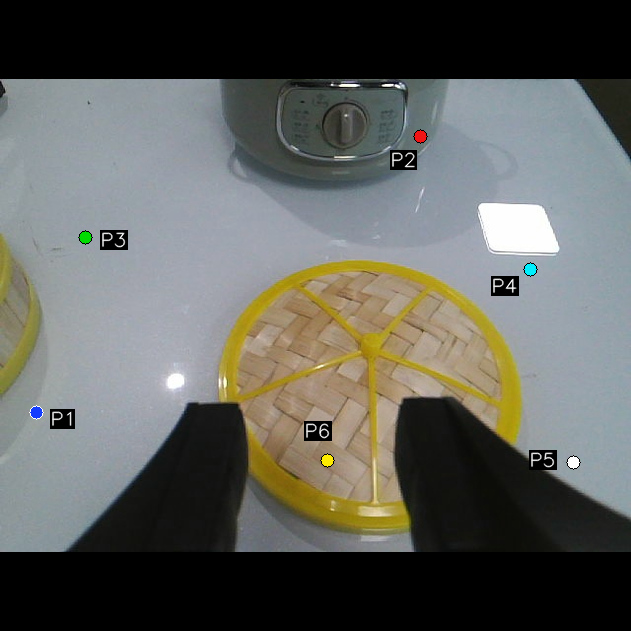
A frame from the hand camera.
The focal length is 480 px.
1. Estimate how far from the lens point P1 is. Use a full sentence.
The photo places point P1 at a depth of 34.8 centimeters.
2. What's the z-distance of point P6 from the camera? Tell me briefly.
Point P6 lies at roughly 30.2 centimeters from the camera.
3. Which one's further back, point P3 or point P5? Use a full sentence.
Checking point P3 against point P5, the farther from the camera turns out to be point P3.
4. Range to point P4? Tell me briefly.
The depth at point P4 is 45.3 centimeters.
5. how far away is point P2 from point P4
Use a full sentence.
The segment joining point P4 and point P2 has a length of 17.1 centimeters.
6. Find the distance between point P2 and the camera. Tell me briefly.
Point P2 is at a depth of 49.4 centimeters.
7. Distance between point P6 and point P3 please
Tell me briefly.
From point P6 to point P3 it is 32.1 centimeters.
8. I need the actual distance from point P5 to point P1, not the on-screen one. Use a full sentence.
The direct distance between point P5 and point P1 works out to 37.6 centimeters.
